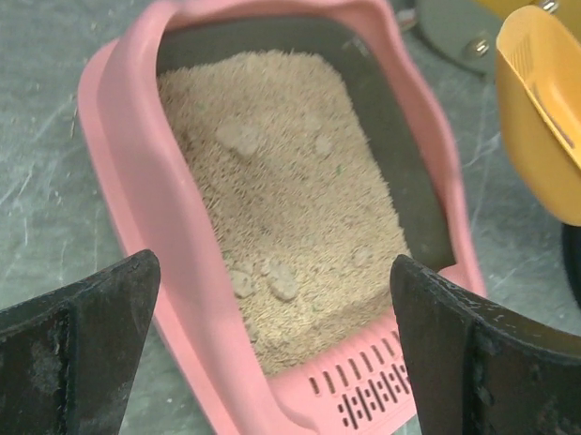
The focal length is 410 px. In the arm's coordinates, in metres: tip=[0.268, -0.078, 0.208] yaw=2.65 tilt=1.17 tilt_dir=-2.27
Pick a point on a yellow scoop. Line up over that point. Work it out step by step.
Yellow scoop: pixel (571, 97)
Where the gripper would land: (208, 276)
Gap right in the picture ≈ 0.173 m
Gap up in the picture ≈ 0.101 m
Picture right, in the arm's axes = (cos(yaw), sin(yaw)) = (cos(2.65), sin(2.65)) = (-0.882, 0.472)
Picture up, in the arm's axes = (-sin(yaw), cos(yaw)) = (-0.472, -0.882)
Move = gap right * picture right + gap up * picture up = 0.173 * (-0.882, 0.472) + 0.101 * (-0.472, -0.882) = (-0.200, -0.007) m
Goal = tip + move = (0.268, -0.078) + (-0.200, -0.007) = (0.068, -0.085) m
Length of the move = sqrt((-0.200)^2 + (-0.007)^2) = 0.200 m
Lined up before the move (within 0.02 m)? 0.200 >= 0.02, so no
